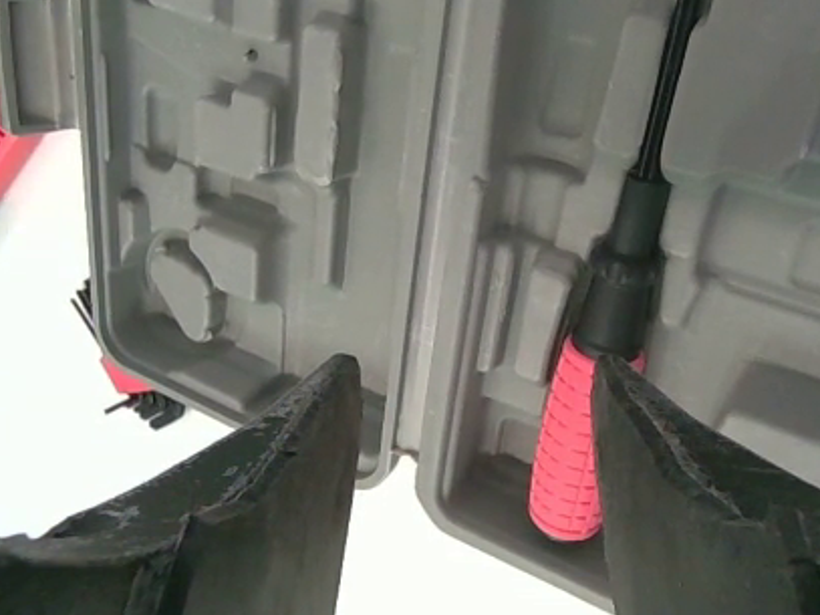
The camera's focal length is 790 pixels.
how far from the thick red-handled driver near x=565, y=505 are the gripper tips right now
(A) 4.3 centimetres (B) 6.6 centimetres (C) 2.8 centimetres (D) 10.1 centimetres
B
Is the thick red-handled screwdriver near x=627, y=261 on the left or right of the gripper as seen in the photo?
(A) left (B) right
B
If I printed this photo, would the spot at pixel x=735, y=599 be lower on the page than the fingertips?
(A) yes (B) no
A
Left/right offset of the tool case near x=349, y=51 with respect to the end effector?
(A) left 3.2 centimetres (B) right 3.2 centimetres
A
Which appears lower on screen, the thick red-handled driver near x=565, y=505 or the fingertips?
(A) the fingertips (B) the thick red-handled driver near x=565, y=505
B
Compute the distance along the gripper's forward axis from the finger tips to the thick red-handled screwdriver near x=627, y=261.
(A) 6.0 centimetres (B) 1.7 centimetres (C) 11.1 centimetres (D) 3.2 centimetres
D
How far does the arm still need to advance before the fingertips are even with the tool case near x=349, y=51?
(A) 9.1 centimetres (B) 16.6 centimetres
A
